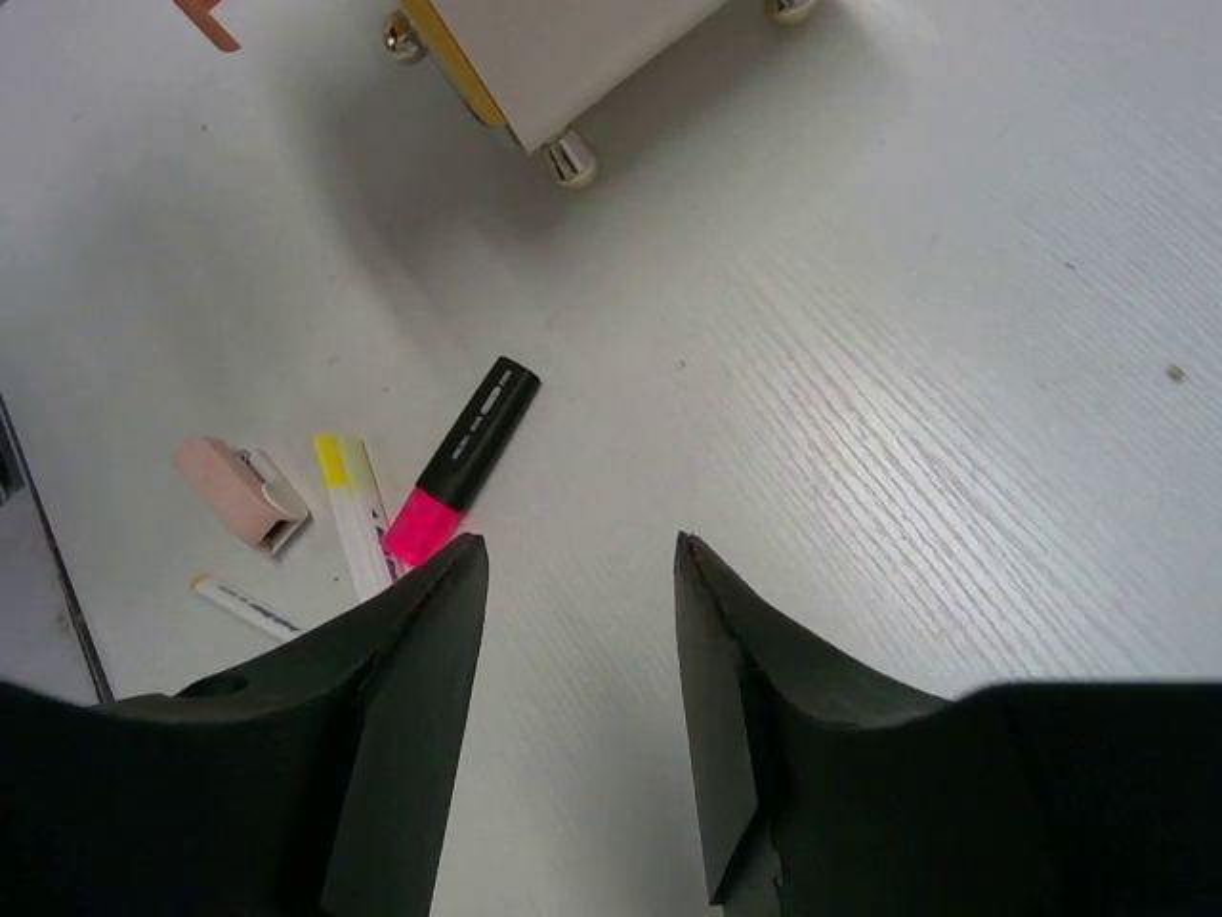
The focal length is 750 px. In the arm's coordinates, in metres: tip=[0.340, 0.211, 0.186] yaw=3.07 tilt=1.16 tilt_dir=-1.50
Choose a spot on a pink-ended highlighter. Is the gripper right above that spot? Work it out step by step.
Pink-ended highlighter: at (461, 467)
Spot straight below the gripper: (720, 611)
Gap right in the picture ≈ -0.114 m
Gap up in the picture ≈ 0.065 m
Picture right, in the arm's axes = (cos(yaw), sin(yaw)) = (cos(3.07), sin(3.07)) = (-0.997, 0.072)
Picture up, in the arm's axes = (-sin(yaw), cos(yaw)) = (-0.072, -0.997)
Move = gap right × picture right + gap up × picture up = -0.114 × (-0.997, 0.072) + 0.065 × (-0.072, -0.997) = (0.109, -0.073) m
New position = tip + move = (0.340, 0.211) + (0.109, -0.073) = (0.449, 0.138) m
Distance to move = √(0.109² + (-0.073)²) = 0.131 m
Lined up (within 0.02 m)? 0.131 ≥ 0.02, so no
